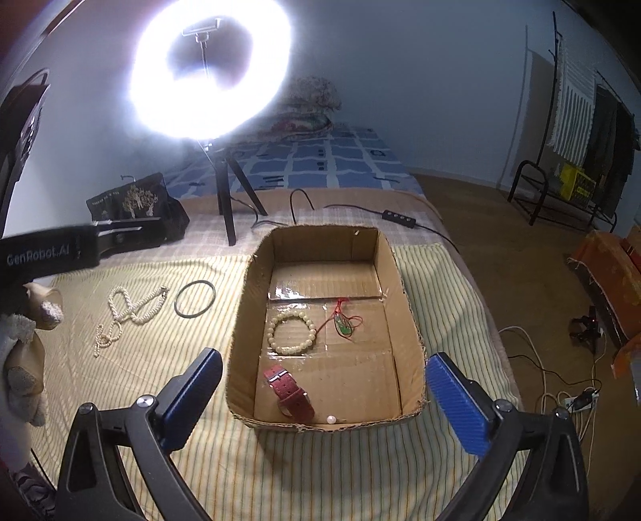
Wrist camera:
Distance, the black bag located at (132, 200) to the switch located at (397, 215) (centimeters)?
54.7
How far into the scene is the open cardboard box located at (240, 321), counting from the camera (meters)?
0.246
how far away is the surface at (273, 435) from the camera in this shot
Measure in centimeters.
20.9
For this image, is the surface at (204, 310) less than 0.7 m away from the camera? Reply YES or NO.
YES
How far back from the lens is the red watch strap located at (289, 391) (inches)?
7.3
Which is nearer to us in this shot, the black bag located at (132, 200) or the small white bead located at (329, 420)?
small white bead
